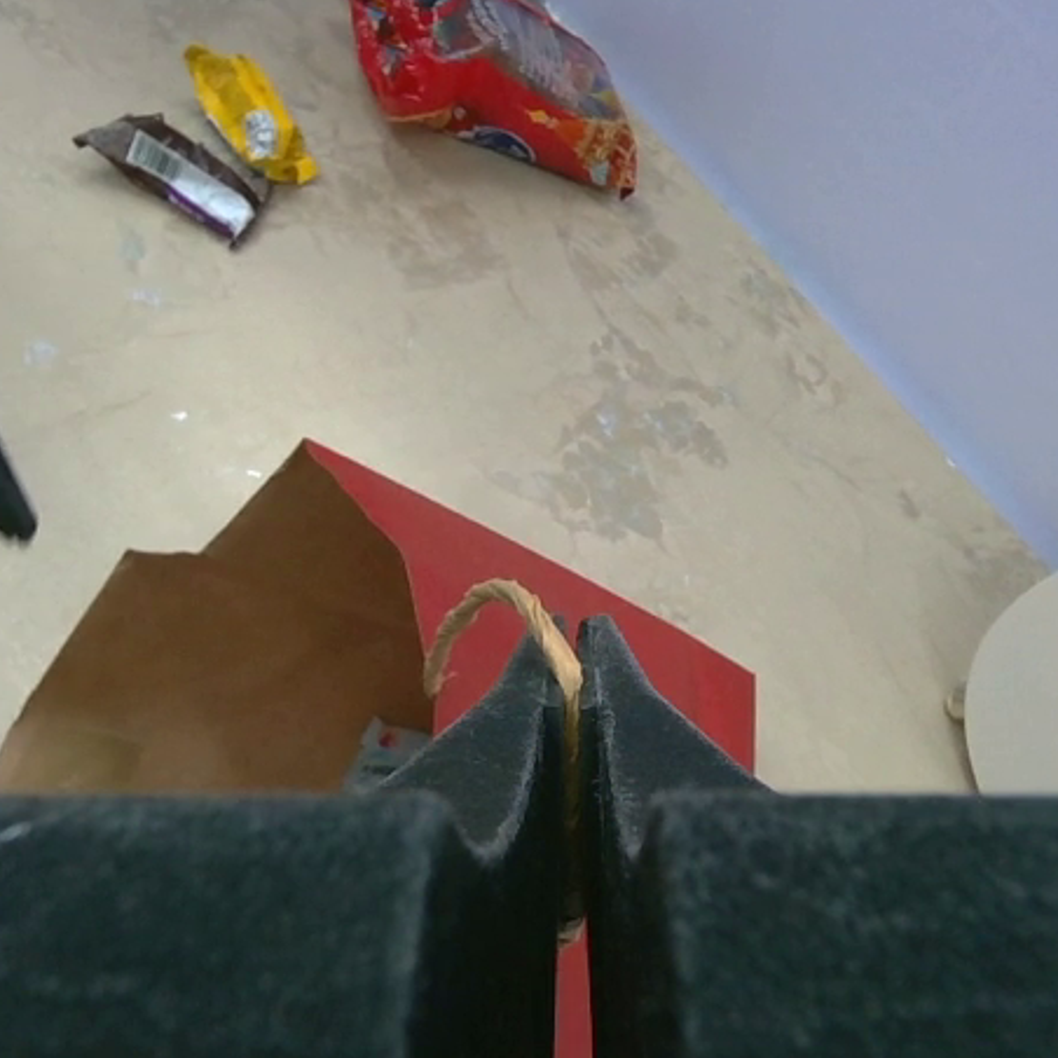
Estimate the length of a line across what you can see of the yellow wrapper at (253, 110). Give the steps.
Real span ≈ 4.4 cm
Edges: (221, 130), (277, 96)
Apparent span = sqrt((277 - 221)^2 + (130 - 96)^2) = 66 px
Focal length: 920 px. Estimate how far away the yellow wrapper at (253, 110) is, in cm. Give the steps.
Depth = focal length * real span / apparent span = 920 * 4.4 / 66 = 61.3 cm
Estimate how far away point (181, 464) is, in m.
0.508
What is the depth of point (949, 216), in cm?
65.3
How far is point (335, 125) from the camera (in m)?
0.667
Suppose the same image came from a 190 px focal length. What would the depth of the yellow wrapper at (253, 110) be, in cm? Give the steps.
Depth = focal length * real span / apparent span = 190 * 4.4 / 66 = 12.7 cm
